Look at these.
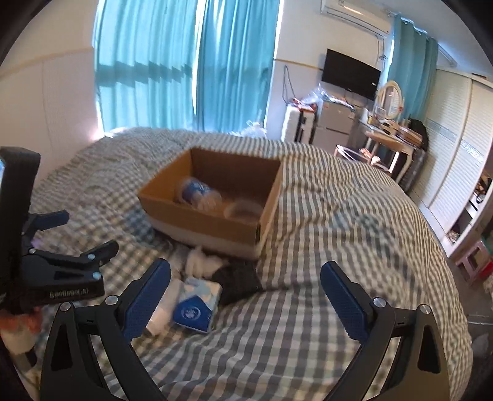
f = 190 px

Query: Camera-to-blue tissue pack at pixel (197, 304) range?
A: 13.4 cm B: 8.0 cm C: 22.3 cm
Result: C: 22.3 cm
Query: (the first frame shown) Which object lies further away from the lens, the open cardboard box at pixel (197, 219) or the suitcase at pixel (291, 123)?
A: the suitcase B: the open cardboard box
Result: A: the suitcase
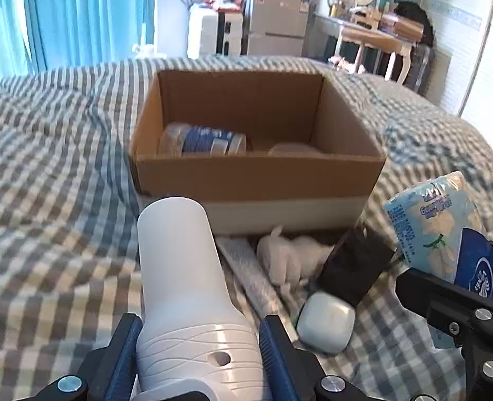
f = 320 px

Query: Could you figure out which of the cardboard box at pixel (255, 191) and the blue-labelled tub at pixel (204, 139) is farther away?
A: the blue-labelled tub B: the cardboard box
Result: A: the blue-labelled tub
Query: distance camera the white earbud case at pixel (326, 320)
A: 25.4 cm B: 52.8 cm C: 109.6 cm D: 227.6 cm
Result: A: 25.4 cm
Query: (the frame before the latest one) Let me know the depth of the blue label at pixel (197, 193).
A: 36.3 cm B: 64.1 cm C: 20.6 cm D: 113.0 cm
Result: A: 36.3 cm
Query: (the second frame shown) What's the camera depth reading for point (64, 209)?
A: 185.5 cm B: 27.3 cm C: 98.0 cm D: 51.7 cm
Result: B: 27.3 cm
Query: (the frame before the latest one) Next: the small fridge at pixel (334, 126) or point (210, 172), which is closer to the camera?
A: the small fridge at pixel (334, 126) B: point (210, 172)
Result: B: point (210, 172)
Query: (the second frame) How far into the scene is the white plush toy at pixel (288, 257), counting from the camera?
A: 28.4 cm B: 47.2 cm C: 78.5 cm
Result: A: 28.4 cm
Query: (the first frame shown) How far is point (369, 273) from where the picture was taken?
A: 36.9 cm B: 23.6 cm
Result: B: 23.6 cm
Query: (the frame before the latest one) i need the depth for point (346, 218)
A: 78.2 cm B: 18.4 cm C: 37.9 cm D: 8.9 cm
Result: C: 37.9 cm
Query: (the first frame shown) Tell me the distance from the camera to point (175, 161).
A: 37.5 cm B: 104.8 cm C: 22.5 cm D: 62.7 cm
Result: A: 37.5 cm
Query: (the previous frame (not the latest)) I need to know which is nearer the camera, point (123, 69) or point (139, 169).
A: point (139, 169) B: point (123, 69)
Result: A: point (139, 169)
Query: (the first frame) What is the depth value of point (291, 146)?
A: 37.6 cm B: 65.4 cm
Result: B: 65.4 cm
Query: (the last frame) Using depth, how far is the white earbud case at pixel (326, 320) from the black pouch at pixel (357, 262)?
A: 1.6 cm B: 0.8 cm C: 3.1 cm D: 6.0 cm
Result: D: 6.0 cm
